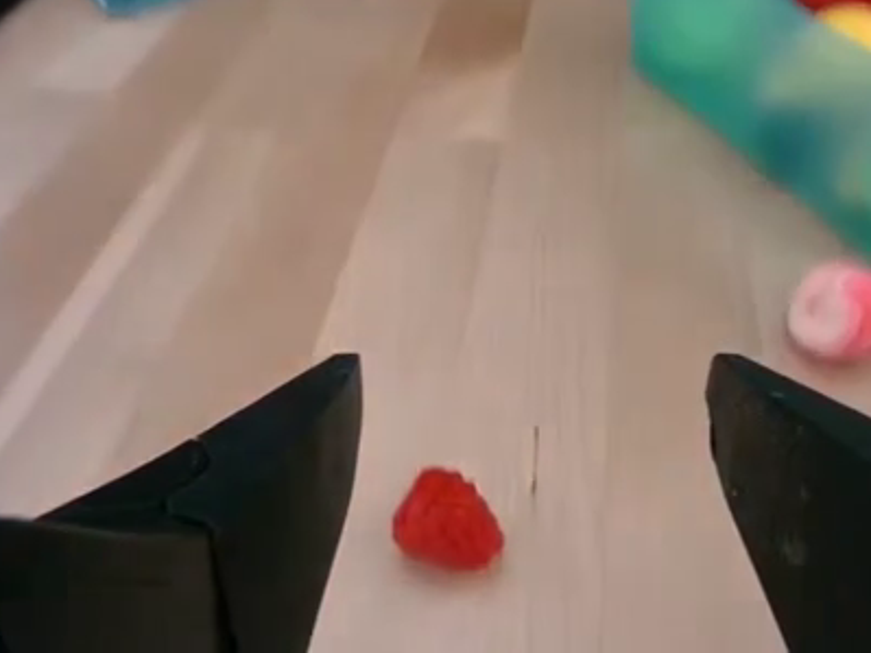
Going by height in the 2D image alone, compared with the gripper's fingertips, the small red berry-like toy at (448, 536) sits lower.
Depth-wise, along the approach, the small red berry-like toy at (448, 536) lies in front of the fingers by 0.042 meters.
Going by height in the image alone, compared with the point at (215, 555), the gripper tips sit higher.
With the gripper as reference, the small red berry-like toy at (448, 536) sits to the left.
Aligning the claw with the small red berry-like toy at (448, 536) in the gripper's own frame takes 0.013 meters to the left and 0.065 meters down.
